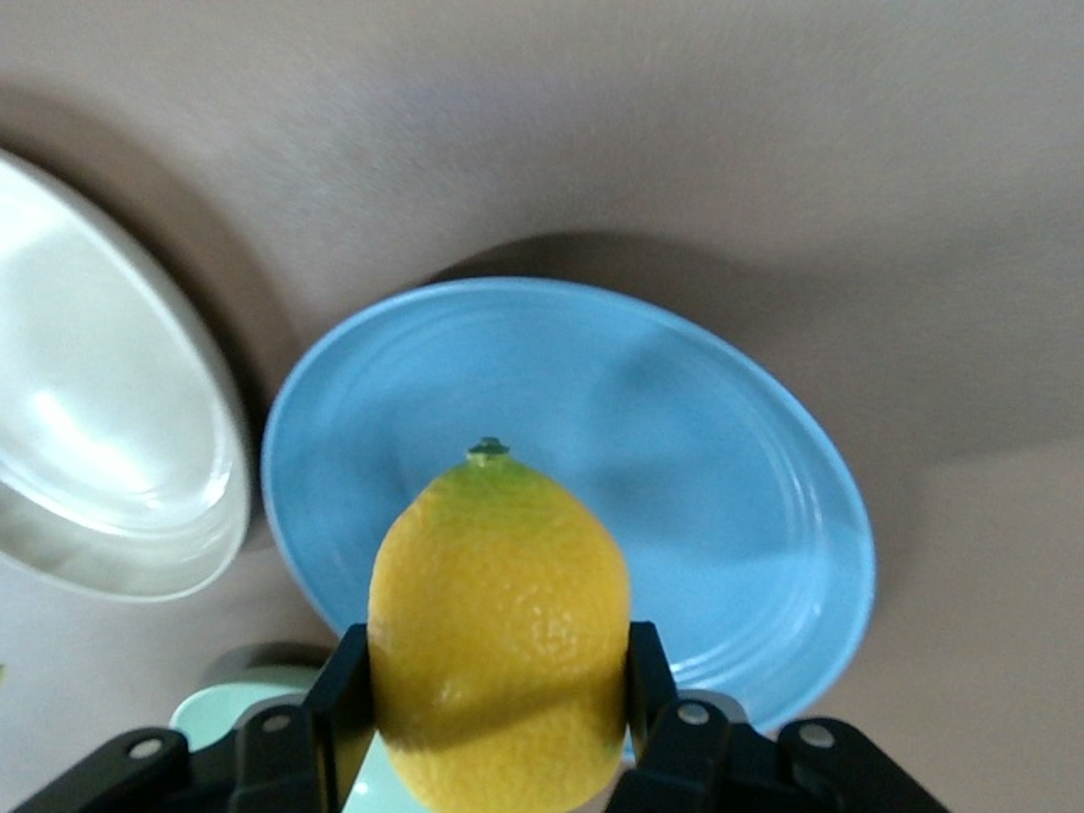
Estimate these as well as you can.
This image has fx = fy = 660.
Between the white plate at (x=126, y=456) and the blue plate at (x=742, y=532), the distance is 25.7 cm.
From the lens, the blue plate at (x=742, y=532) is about 21.5 cm away.
